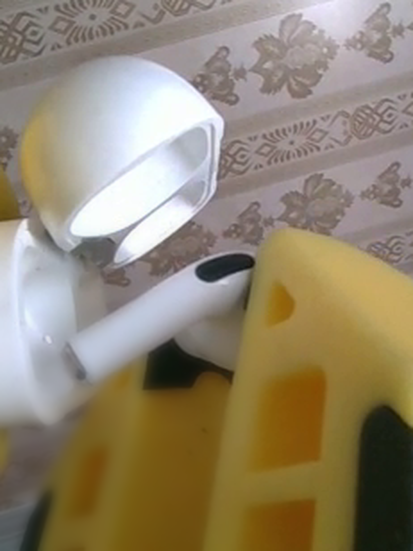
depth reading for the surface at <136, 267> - 65.4 centimetres
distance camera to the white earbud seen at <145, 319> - 8.0 centimetres
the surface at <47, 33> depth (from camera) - 53.7 centimetres
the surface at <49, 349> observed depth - 7.6 centimetres
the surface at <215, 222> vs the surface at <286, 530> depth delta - 58.5 centimetres
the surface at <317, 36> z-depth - 57.3 centimetres
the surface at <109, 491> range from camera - 8.7 centimetres
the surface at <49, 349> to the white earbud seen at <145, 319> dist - 1.1 centimetres
